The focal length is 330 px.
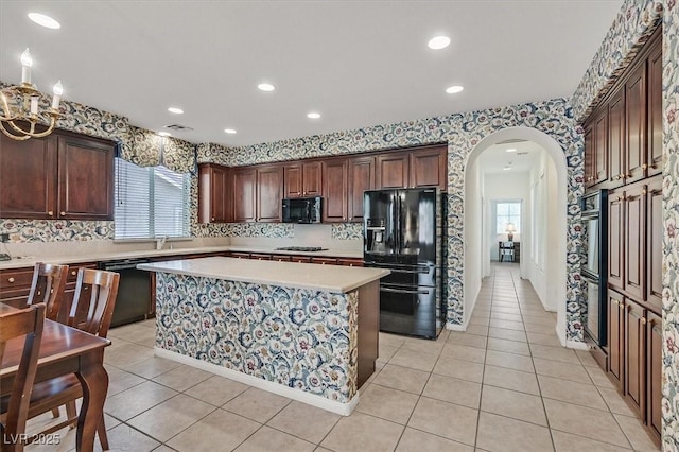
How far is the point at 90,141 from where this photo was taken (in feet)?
13.7

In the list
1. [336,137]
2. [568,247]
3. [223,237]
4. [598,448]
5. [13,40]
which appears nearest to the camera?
[598,448]

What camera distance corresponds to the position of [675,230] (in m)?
1.55

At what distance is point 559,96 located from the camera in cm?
354

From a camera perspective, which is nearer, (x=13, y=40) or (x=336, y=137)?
(x=13, y=40)

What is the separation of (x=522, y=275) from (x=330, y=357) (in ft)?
24.1

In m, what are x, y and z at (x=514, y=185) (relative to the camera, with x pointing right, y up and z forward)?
(4.94, 1.16, 9.34)

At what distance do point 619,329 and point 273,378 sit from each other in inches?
106

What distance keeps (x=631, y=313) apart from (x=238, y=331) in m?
2.95

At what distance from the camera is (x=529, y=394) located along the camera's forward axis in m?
2.59

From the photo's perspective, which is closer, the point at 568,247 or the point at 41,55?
the point at 41,55

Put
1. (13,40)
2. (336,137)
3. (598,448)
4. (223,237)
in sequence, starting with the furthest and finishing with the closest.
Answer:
1. (223,237)
2. (336,137)
3. (13,40)
4. (598,448)

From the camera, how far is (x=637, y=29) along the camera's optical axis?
1.93 metres

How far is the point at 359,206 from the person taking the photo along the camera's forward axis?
191 inches

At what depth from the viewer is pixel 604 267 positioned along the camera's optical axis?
2.79 metres

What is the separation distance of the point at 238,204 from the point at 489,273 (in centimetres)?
679

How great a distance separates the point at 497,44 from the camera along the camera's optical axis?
2.51 m

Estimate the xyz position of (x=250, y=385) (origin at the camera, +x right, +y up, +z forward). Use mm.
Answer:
(-722, -1302, 2693)

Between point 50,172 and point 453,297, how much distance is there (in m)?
4.99

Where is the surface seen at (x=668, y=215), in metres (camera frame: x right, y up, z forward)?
(1.61, 0.05, 1.62)

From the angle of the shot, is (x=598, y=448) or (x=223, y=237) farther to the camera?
(x=223, y=237)

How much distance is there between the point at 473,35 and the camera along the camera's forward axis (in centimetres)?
240

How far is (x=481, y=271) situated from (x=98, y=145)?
7179mm
